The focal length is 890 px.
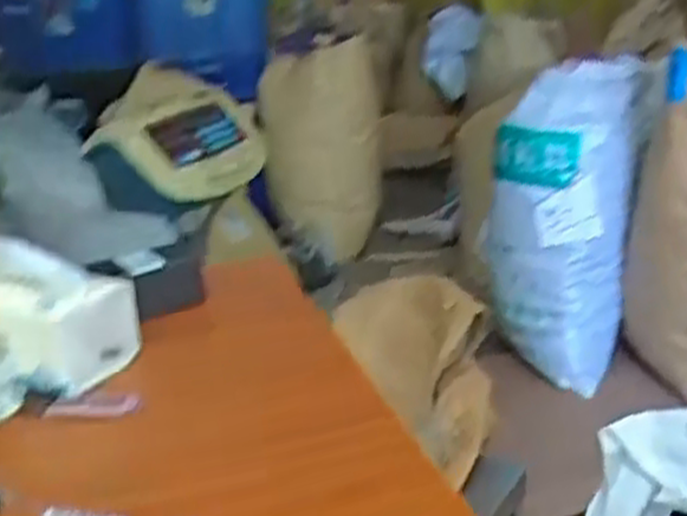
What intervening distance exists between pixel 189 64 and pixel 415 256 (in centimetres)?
72.8

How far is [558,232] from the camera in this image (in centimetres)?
164.2

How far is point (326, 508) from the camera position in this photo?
0.54m

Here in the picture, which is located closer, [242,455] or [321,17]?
[242,455]

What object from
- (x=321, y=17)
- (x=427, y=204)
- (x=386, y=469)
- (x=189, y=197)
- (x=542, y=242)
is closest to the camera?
(x=386, y=469)

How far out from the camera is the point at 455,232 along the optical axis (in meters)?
2.29

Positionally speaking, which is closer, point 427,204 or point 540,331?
point 540,331

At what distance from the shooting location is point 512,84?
2.37 metres

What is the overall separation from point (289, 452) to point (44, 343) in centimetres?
21.3

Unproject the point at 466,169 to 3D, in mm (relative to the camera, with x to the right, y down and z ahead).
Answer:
(301, -215, 2189)

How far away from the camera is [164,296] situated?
2.678ft

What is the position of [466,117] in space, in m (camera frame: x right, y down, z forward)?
(0.300, -0.342, 2.183)

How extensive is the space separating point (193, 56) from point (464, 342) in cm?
113.5

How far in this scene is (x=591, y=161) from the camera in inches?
62.10

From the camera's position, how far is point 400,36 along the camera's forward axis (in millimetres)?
2781

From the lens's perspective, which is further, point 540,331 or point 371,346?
point 540,331

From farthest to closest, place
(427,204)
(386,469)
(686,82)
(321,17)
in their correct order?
1. (427,204)
2. (321,17)
3. (686,82)
4. (386,469)

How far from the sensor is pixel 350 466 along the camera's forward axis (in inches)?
22.49

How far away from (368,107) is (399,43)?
0.42 m

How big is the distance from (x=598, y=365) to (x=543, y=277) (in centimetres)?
20.4

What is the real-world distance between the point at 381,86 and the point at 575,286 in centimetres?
111.1

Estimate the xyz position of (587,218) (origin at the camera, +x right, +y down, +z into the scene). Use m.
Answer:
(0.439, -0.071, 1.616)

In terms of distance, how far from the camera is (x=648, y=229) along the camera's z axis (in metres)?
1.66
